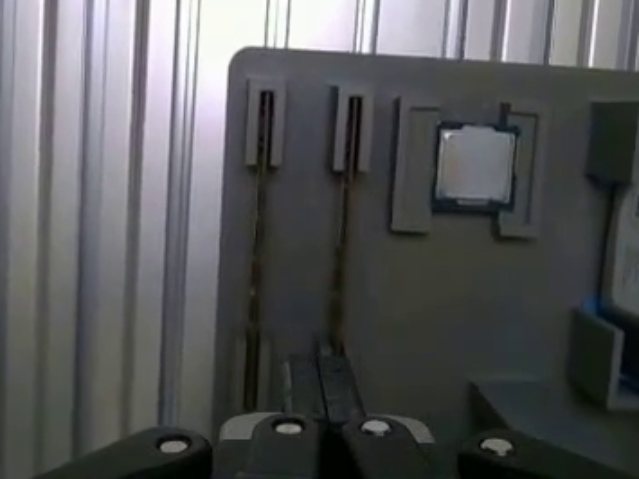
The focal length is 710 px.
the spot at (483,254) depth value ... 12.7 inches
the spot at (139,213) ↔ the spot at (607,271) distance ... 8.1 inches
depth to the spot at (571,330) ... 13.1 inches
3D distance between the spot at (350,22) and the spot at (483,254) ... 4.6 inches
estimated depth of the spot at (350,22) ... 12.0 inches
